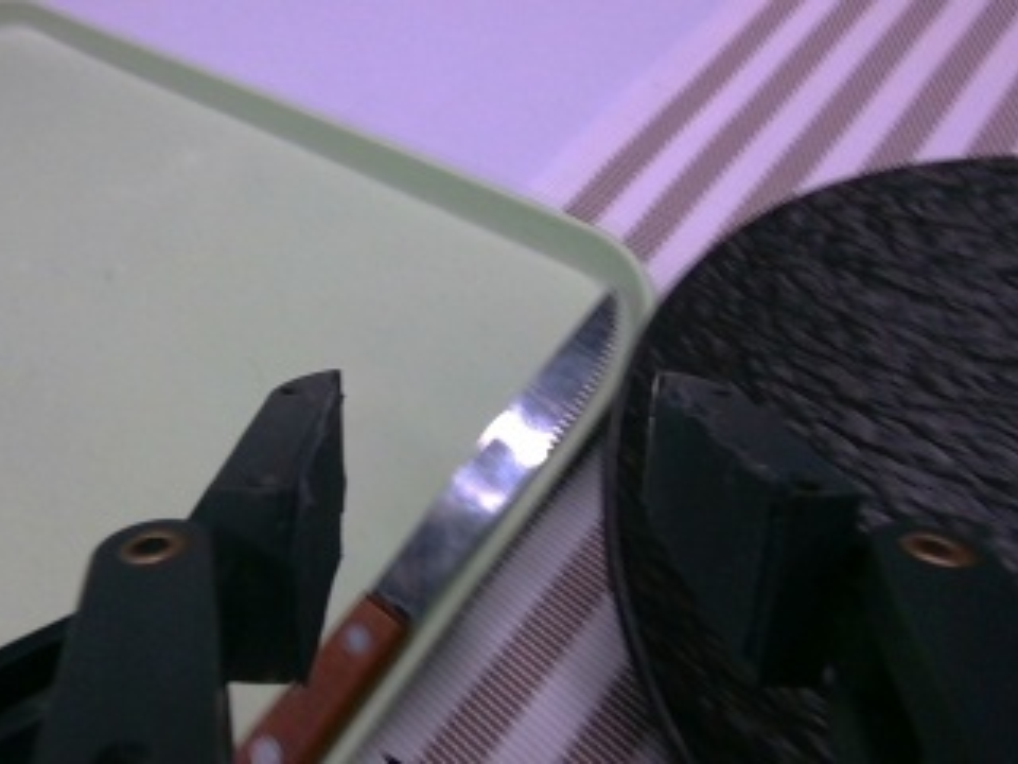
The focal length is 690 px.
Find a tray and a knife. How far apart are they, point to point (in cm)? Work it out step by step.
Tray: at (84, 243), depth ≈ 24.5 cm
Knife: at (469, 488), depth ≈ 16.6 cm
Offset across the image ≈ 15.3 cm
Depth offset = 24.5 − 16.6 = 7.9 cm
Distance = √(offset across the image² + depth offset²) = √(15.3² + 7.9²) = 17.2 cm
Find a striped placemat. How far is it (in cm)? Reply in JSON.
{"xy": [812, 93], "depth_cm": 23.8}
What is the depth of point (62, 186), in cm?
26.7
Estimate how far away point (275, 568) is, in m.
0.071
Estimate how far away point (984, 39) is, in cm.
24.2
